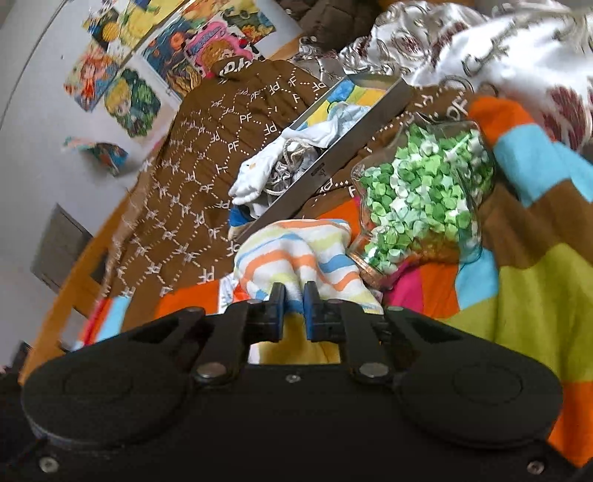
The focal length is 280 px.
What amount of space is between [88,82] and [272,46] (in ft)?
3.042

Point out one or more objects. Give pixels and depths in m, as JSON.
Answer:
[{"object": "striped sock", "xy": [297, 256], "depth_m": 0.198}]

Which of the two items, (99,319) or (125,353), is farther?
(99,319)

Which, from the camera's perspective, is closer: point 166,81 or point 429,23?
point 429,23

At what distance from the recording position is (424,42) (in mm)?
390

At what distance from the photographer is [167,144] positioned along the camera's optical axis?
850 millimetres

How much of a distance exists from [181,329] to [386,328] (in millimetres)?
64

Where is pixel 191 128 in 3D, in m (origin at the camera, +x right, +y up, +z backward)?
(-0.312, 0.299, -0.751)

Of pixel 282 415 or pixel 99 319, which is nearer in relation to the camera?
pixel 282 415

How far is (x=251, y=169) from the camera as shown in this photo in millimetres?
418

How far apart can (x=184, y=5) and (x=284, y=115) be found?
0.861 metres

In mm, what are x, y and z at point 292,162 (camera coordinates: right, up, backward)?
(-4, 96, -404)

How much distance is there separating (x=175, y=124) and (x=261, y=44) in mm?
523

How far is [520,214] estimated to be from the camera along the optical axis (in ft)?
0.480

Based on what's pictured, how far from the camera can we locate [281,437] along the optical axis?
0.037m

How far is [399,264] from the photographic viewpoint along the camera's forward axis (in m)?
0.223

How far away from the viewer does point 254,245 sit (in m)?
0.211

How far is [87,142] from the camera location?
3.326 feet
